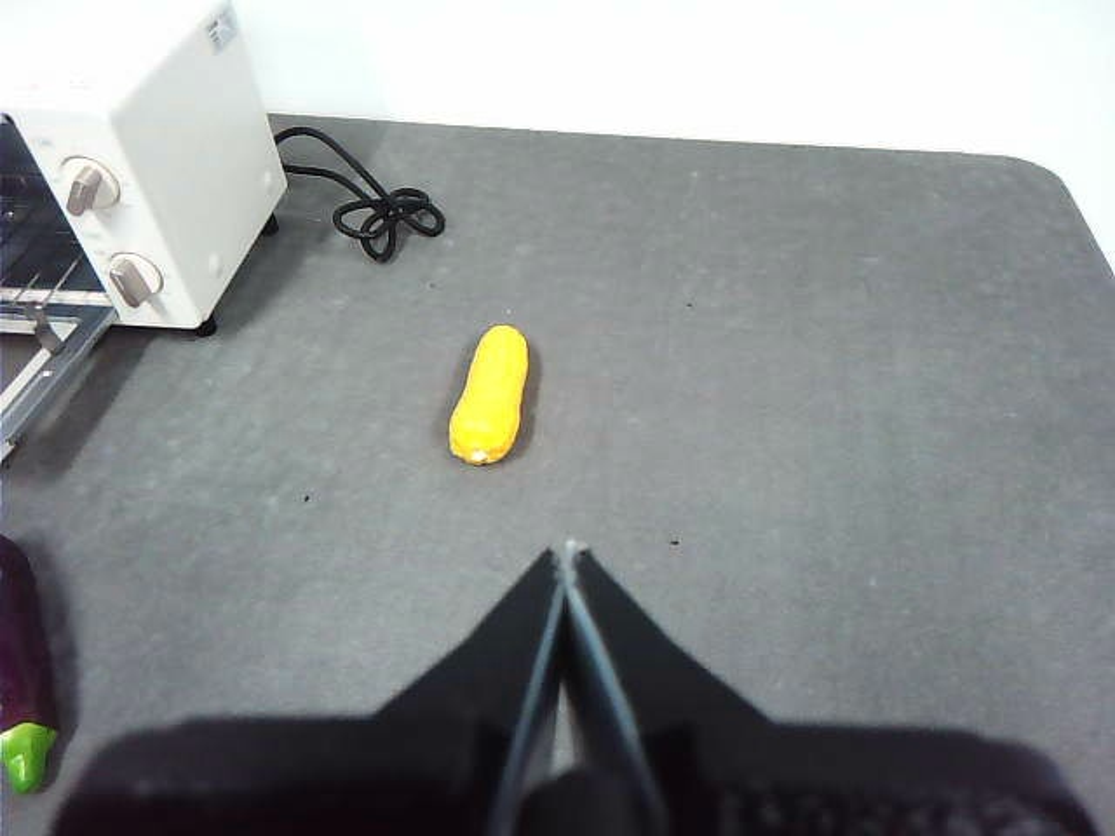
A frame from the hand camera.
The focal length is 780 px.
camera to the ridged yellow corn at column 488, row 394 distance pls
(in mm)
539 mm.
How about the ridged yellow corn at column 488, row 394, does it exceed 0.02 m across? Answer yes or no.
Yes.
